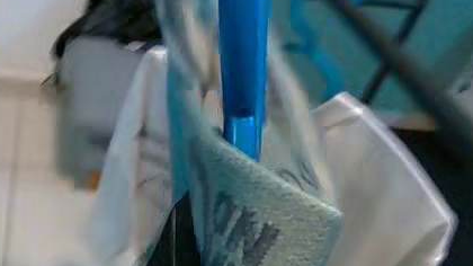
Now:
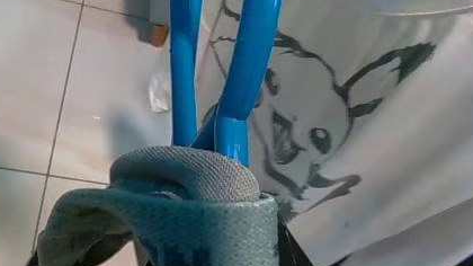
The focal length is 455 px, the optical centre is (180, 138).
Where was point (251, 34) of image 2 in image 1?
moved
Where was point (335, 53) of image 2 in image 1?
hidden
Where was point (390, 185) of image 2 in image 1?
out of view
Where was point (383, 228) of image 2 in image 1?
out of view
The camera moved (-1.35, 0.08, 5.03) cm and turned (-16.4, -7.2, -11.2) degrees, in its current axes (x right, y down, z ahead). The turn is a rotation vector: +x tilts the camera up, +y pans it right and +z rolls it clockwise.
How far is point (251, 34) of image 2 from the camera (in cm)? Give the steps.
Same point in image 1: it moved, so can't triangulate
Depth ≈ 9.7 cm
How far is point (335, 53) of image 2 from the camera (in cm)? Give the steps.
Same point in image 1: hidden, so can't triangulate
Depth ≈ 42.8 cm
